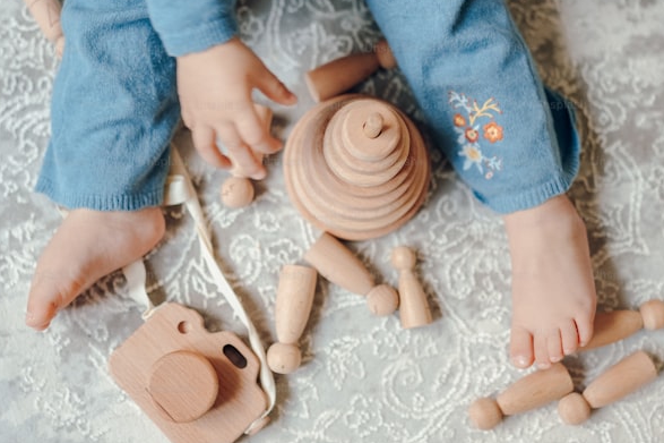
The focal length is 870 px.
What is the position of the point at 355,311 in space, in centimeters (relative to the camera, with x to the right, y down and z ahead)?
(2, 8, 81)

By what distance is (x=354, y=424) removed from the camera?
31.4 inches

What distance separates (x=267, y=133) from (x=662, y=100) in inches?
15.9

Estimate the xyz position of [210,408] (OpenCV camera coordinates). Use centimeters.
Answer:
(-10, 16, 77)

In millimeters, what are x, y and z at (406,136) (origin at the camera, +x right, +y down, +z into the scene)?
(62, -70, 718)

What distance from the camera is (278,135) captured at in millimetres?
835

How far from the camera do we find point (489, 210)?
2.70 feet

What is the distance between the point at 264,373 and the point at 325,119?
23 centimetres

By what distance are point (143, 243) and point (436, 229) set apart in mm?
270

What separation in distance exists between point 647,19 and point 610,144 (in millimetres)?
132

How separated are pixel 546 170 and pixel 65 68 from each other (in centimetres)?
43

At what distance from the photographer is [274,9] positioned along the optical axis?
0.84 meters

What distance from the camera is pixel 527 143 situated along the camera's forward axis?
0.75 m

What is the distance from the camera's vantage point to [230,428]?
2.53 feet

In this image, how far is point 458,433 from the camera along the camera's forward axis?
80 cm

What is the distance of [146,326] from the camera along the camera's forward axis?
784mm

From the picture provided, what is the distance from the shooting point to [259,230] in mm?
819

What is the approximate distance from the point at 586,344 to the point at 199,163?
0.39m
